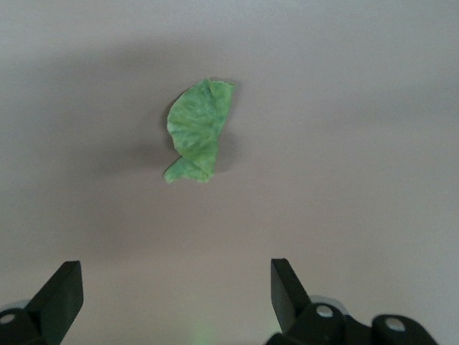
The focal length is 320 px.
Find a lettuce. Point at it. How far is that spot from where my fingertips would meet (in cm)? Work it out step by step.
Where the fingertips would meet: pixel (177, 263), depth ≈ 16.4 cm
Lettuce: pixel (198, 130), depth ≈ 37.6 cm
Ahead = object depth - fingertip depth = 37.6 - 16.4 = 21.2 cm
Right of the fingertips ≈ 1.1 cm
Down from the fingertips ≈ -7.8 cm
Distance = √(ahead² + right² + down²) = √(21.2² + 1.1² + (-7.8)²) = 22.6 cm
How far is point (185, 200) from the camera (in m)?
0.43
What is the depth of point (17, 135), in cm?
39.1
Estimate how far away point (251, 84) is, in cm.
36.8
